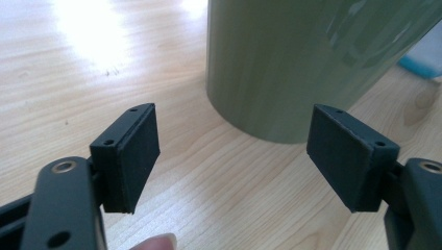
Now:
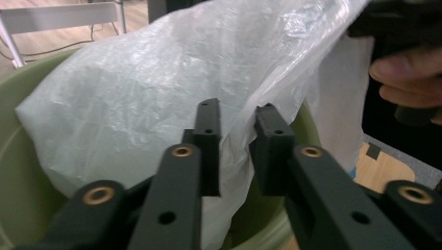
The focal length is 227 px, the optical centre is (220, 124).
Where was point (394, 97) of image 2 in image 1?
out of view
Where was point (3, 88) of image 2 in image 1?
out of view
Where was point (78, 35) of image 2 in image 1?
out of view
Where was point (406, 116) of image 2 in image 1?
out of view
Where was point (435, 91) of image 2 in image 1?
out of view
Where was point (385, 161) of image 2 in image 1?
out of view
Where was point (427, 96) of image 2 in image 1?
out of view
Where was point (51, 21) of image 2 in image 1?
out of view
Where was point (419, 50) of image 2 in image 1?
out of view
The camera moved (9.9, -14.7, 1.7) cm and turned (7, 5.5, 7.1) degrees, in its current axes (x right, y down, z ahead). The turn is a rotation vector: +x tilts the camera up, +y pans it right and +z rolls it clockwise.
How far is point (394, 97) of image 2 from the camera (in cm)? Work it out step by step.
In image 1: out of view, so can't triangulate
Depth by eye ≈ 17.7 cm
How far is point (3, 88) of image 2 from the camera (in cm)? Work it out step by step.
In image 1: out of view, so can't triangulate
Depth by eye ≈ 14.8 cm
